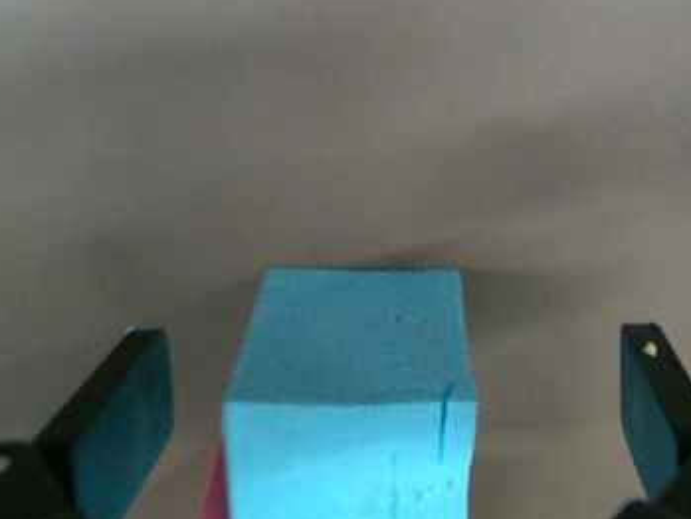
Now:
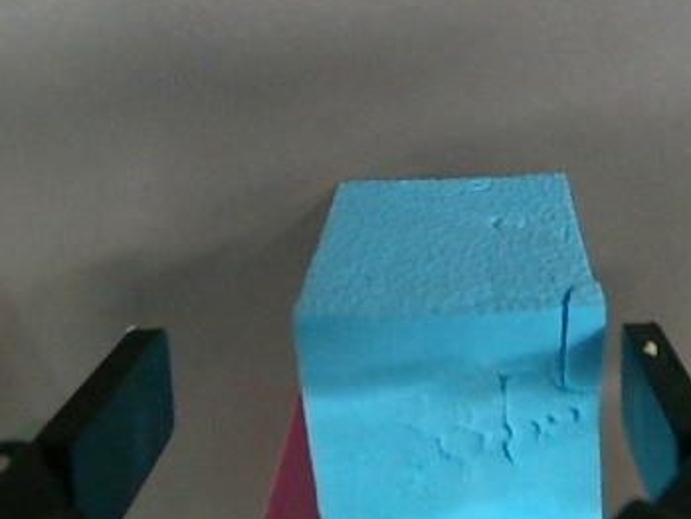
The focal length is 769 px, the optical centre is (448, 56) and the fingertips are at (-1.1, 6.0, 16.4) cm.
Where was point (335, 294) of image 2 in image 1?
[261, 380]
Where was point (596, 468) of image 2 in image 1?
out of view
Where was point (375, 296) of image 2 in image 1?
[293, 383]
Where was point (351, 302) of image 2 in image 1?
[274, 388]
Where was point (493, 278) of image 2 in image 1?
[391, 370]
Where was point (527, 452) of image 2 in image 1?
[409, 513]
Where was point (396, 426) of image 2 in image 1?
[304, 493]
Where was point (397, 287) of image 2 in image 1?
[313, 375]
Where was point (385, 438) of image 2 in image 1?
[293, 502]
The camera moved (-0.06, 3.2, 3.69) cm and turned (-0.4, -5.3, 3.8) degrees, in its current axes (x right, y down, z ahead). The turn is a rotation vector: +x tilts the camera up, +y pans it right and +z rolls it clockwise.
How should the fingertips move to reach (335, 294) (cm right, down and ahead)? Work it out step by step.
In image 1: (261, 380)
Lens distortion: small
Without the rotation = (261, 380) rotated by (0.4, 5.3, -3.8) degrees = (356, 378)
Disparity in y = 378 - 294 = 84 px
Pixels from centre = 378 - 56 = 322 px
Depth = (focal length * move down - pixels from centre * move ahead) / disparity = (769 * 3.2 - 322 * 3.69) / 84 = (2460.8 - 1188.18) / 84 = 1272.62 / 84 = 15.2 cm
Right of the camera = (x - centre x) * depth / focal length = (335 - 448) * 15.2 / 769 = -2.2 cm
Down from the camera = (y - centre y) * depth / focal length = (294 - 56) * 15.2 / 769 = 4.7 cm
From the fingertips = (right, down, depth) - fingertips = (-2.2, 4.7, 15.2) - (-1.1, 6.0, 16.4) = (-1.1, -1.3, -1.2) cm
Would closing now pinch that exact spot? maybe
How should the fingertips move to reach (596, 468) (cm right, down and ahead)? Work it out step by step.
In image 1: out of view, so can't triangulate
Estimated depth ~ 14.5 cm
Right of the camera = (x - centre x) * depth / focal length = (596 - 448) * 14.5 / 769 = 2.8 cm
Down from the camera = (y - centre y) * depth / focal length = (468 - 56) * 14.5 / 769 = 7.8 cm
From the fingertips = (right, down, depth) - fingertips = (2.8, 7.8, 14.5) - (-1.1, 6.0, 16.4) = (3.9, 1.8, -1.9) cm
Would closing now pinch that exact spot? maybe
